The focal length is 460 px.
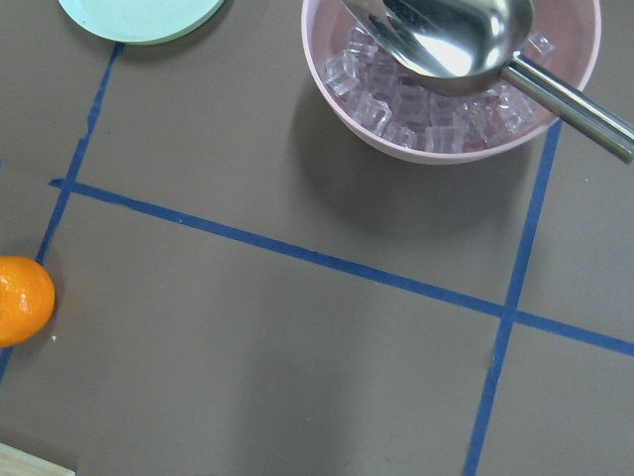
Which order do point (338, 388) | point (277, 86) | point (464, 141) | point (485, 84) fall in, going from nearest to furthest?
point (485, 84) < point (464, 141) < point (338, 388) < point (277, 86)

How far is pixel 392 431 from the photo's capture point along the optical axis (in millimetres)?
373

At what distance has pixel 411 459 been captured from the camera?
36.9cm

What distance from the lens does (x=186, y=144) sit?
41.8cm

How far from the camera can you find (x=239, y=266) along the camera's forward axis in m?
0.40

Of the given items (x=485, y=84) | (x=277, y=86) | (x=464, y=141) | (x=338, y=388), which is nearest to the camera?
(x=485, y=84)

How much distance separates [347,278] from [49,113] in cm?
32.1

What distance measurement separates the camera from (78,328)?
1.321 feet

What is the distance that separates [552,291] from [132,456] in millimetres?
377

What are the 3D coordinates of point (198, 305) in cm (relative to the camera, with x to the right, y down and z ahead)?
(-10.4, 6.0, 39.8)

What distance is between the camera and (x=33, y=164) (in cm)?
42.6

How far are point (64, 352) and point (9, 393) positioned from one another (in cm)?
6.0

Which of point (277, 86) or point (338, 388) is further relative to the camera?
point (277, 86)

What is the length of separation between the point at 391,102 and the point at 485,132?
0.08 meters

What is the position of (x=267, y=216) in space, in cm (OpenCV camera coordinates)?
(-4.4, -1.7, 40.3)

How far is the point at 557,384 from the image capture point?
369mm

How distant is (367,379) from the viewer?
38.0 centimetres

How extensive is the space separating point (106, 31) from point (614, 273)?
0.50m

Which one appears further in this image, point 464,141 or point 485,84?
point 464,141

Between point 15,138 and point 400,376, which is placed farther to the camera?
point 15,138

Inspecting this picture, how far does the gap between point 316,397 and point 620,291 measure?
10.42 inches

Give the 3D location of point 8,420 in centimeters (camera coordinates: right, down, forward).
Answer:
(-27.0, 16.1, 39.7)

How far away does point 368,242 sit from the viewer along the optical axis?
39.4 centimetres
